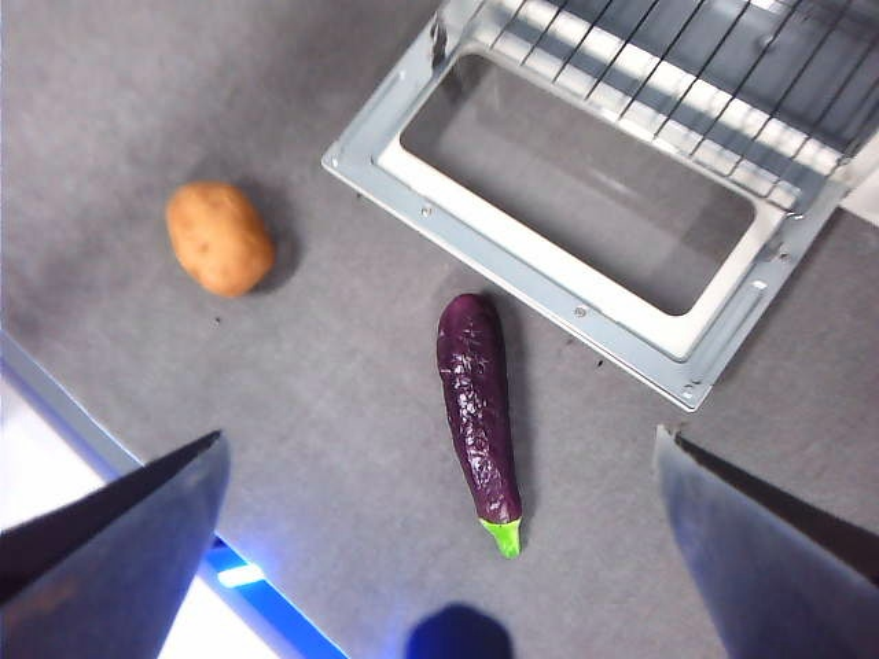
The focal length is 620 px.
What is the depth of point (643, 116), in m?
0.400
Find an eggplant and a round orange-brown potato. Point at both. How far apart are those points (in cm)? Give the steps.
Eggplant: at (471, 360), depth ≈ 39.9 cm
Round orange-brown potato: at (221, 240), depth ≈ 42.2 cm
Gap in the image plane ≈ 18.7 cm
Depth gap = 42.2 - 39.9 = 2.3 cm
Straight-line distance = √(gap in the image plane² + depth gap²) = √(18.7² + 2.3²) = 18.8 cm
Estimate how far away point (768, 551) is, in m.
0.090
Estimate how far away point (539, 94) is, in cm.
45.8
